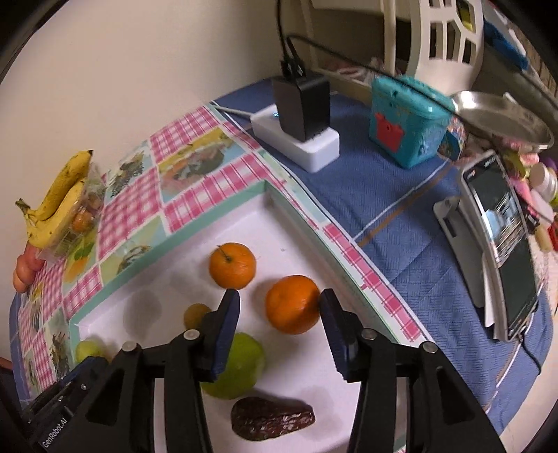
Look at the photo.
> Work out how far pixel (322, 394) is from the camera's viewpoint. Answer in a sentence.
Pixel (322, 394) sits 12.0 centimetres from the camera.
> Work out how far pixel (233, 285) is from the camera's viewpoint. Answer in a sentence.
Pixel (233, 285) sits 15.3 centimetres from the camera.
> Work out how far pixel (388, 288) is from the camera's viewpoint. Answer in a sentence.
Pixel (388, 288) sits 15.0 centimetres from the camera.
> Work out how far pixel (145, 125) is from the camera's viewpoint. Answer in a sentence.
Pixel (145, 125) sits 32.3 centimetres from the camera.
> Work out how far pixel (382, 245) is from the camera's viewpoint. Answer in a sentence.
Pixel (382, 245) sits 16.4 centimetres from the camera.
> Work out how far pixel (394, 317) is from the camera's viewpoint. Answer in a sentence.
Pixel (394, 317) sits 13.9 centimetres from the camera.
